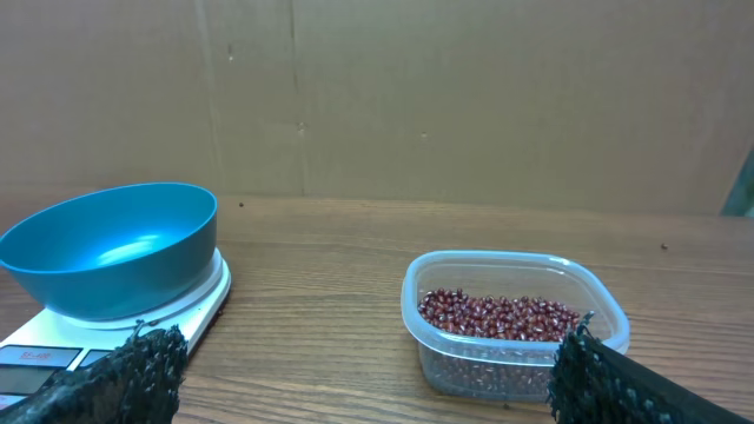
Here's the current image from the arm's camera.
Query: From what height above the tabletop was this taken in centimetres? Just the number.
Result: 25.7
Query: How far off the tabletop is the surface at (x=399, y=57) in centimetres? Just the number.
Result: 22.0
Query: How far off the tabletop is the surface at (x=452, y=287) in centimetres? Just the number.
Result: 4.3
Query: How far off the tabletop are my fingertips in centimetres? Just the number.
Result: 18.4
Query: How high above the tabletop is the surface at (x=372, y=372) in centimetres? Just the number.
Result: 0.0
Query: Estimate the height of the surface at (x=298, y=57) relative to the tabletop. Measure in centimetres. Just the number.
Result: 21.8
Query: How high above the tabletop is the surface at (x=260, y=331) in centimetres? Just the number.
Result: 0.0
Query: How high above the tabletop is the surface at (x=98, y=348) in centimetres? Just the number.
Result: 2.1
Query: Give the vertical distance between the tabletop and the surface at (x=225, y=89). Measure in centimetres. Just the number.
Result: 17.1
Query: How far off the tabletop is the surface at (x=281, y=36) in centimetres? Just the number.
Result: 24.6
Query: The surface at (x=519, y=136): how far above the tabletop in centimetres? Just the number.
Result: 11.2
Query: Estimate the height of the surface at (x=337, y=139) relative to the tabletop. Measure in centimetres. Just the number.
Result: 9.8
